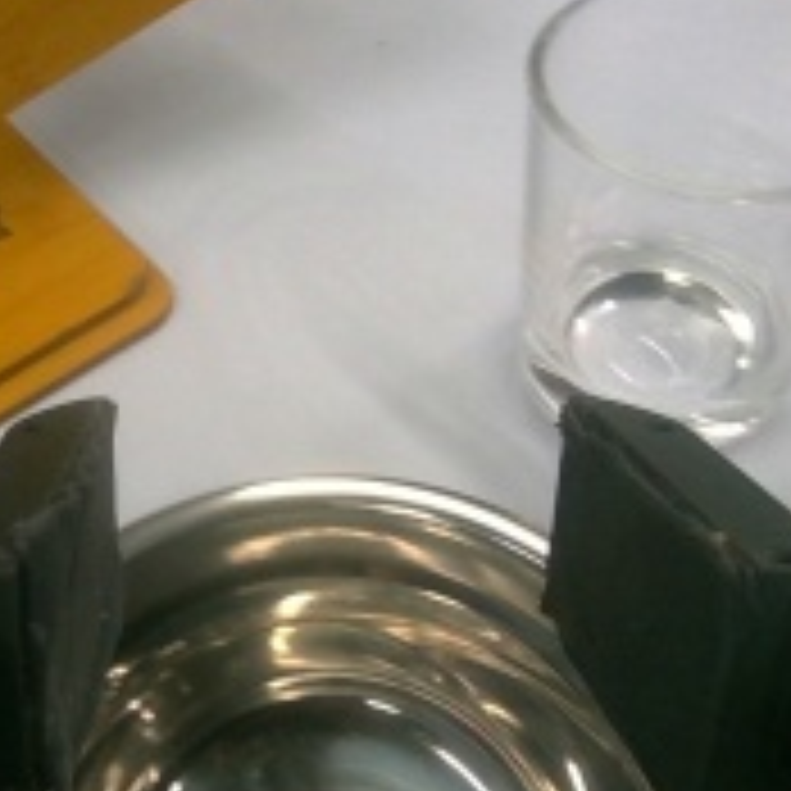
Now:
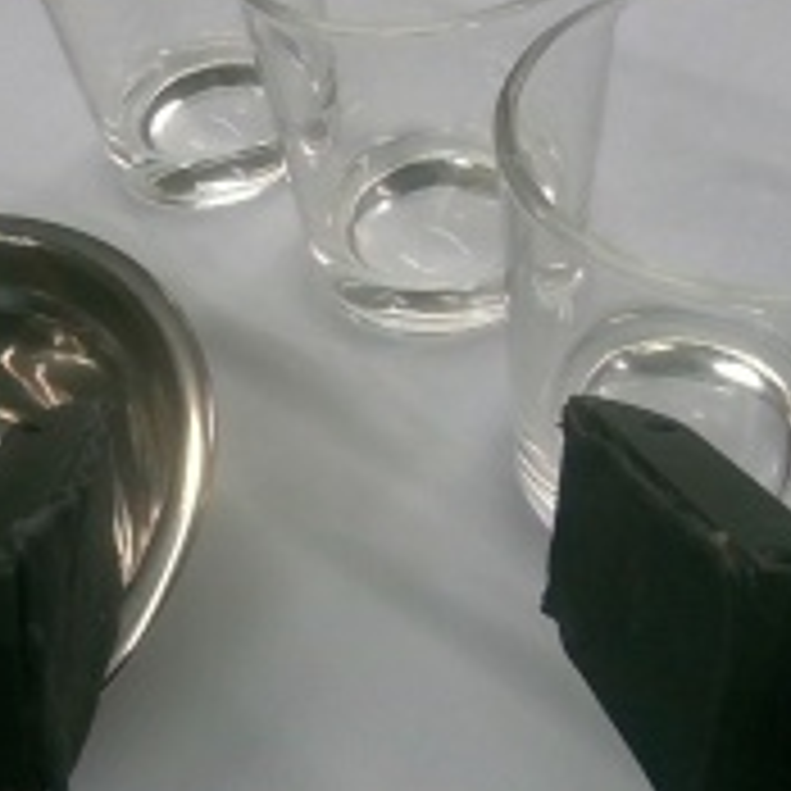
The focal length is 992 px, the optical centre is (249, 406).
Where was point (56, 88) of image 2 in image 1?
[444, 239]
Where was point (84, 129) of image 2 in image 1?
[479, 303]
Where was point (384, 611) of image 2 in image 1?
out of view
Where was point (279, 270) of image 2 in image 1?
hidden
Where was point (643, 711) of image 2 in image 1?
on the gripper
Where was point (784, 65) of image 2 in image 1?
out of view
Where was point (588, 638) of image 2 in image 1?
on the gripper
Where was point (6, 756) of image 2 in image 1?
on the gripper
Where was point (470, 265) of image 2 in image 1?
out of view
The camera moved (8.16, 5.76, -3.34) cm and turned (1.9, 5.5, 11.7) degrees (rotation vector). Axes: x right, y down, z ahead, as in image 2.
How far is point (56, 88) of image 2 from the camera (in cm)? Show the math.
Match in image 1: (444, 239)
Lens distortion: small
Without the rotation = (444, 239) rotated by (-1.9, -5.5, -11.7) degrees = (313, 249)
Parallax in x = 313 - 56 = 257 px
Pixels from centre = 313 - 249 = 64 px
Depth = (focal length * move right - pixels from centre * move ahead) / parallax = (992 * 8.16 - 64 * (-3.34)) / 257 = (8094.72 - (-213.76)) / 257 = 8308.48 / 257 = 32.3 cm
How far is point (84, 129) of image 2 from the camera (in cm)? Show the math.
Match in image 1: (479, 303)
Lens distortion: small
Without the rotation = (479, 303) rotated by (-1.9, -5.5, -11.7) degrees = (359, 303)
Parallax in x = 359 - 84 = 275 px
Pixels from centre = 359 - 249 = 110 px
Depth = (focal length * move right - pixels from centre * move ahead) / parallax = (992 * 8.16 - 110 * (-3.34)) / 275 = (8094.72 - (-367.4)) / 275 = 8462.12 / 275 = 30.8 cm
